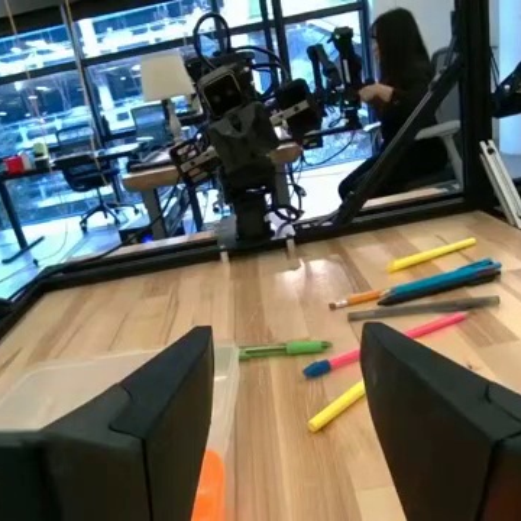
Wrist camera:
In the plane at right angles to the fingers, the tool must move to align with the pink pencil at pixel (324, 366) by 5.6 cm to the right and 17.3 cm down.
For alignment with the yellow pencil at pixel (350, 397), the direction of travel is right.
In the left-right direction, the grey pen is displaced from the claw by 20.3 cm to the right.
Looking through the wrist camera, the vertical separation between the gripper's forward line and the yellow pencil at pixel (350, 397) is 17.1 cm down.
The yellow pencil at pixel (350, 397) has a depth from the camera of 37.3 cm.
